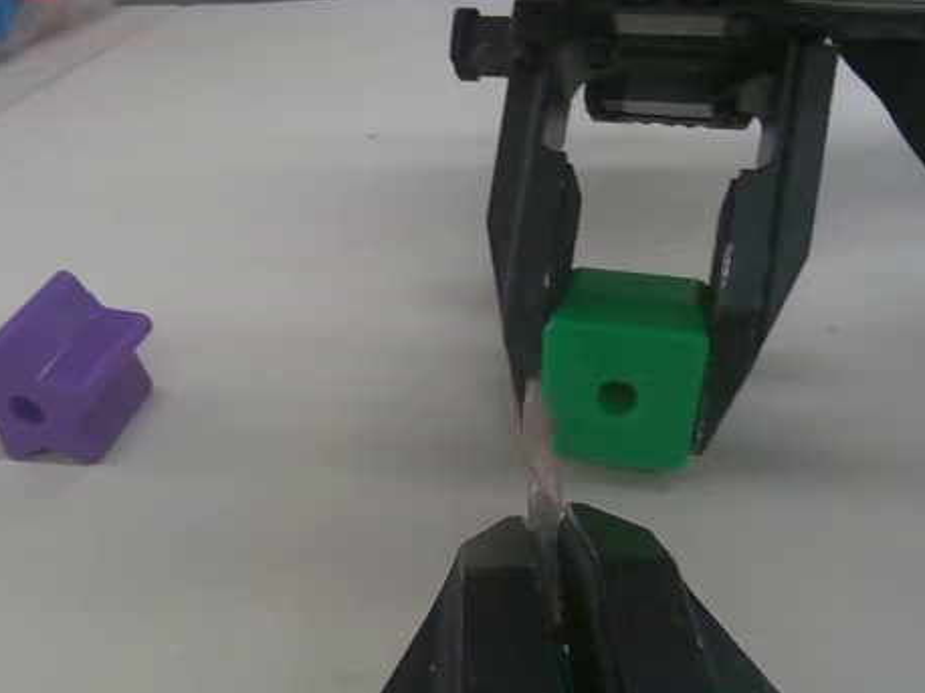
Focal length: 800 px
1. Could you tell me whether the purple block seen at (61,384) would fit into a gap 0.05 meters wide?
Yes
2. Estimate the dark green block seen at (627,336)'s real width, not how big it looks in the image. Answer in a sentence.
The estimated width of the dark green block seen at (627,336) is 0.03 meters.
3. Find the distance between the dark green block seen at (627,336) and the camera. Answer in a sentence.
The distance between the lens and the dark green block seen at (627,336) is 0.14 meters.
